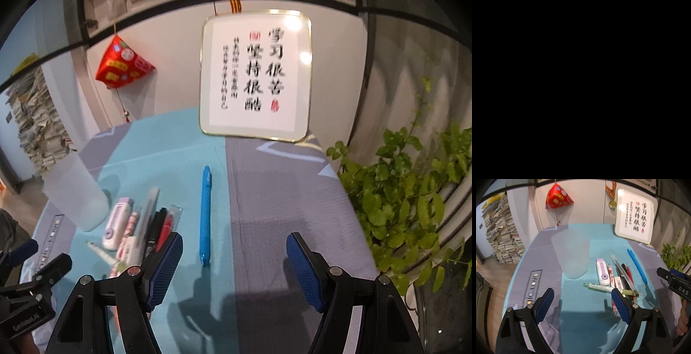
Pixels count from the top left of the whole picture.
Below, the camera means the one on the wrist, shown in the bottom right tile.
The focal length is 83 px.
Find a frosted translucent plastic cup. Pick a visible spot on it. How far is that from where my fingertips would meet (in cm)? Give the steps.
Where the fingertips would meet: at (583, 288), depth ≈ 13.1 cm
Frosted translucent plastic cup: at (570, 255), depth ≈ 14.3 cm
Ahead = object depth − fingertip depth = 14.3 − 13.1 = 1.2 cm
Right of the fingertips ≈ -2.3 cm
Down from the fingertips ≈ -5.4 cm
Total distance = √(ahead² + right² + down²) = √(1.2² + (-2.3)² + (-5.4)²) = 6.0 cm
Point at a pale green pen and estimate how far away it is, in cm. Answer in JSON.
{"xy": [602, 287], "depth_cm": 17.5}
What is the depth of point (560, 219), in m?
0.57
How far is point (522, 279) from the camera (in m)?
0.20
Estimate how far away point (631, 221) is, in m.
0.28
